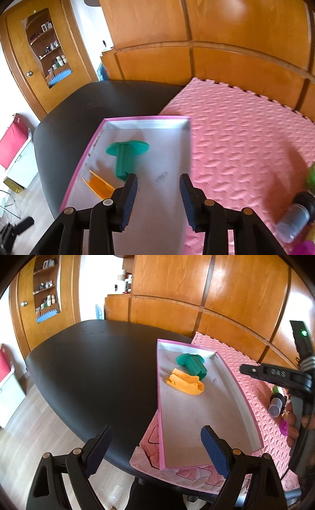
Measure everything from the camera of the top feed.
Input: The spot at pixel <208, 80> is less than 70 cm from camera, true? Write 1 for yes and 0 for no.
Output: 1
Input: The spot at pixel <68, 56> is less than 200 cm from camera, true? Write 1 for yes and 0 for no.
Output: 1
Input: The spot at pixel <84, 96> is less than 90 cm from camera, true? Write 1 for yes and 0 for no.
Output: 1
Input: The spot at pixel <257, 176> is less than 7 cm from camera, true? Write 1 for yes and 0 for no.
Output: 0
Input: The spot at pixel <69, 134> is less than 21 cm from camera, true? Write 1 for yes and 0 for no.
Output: 0
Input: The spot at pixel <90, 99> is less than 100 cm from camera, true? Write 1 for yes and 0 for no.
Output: 1
